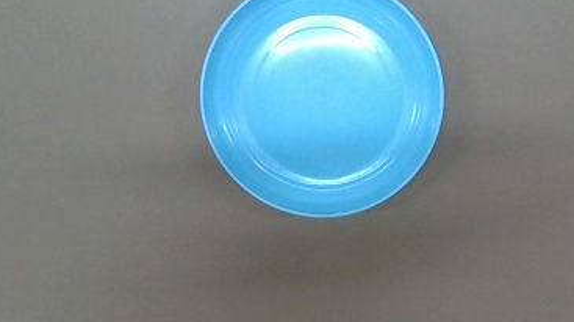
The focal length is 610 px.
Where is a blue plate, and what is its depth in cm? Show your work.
Position in the image: (321, 94)
Edges: (236, 9), (408, 181)
Size in pixels = sqrt((408 - 236)^2 + (181 - 9)^2) = 243 px
Actual size ≈ 19.8 cm
Depth = focal length * actual size / size in pixels = 610 * 19.8 / 243 = 49.7 cm
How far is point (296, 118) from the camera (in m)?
0.514
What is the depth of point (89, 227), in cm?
53.6
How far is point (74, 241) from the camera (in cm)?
53.9
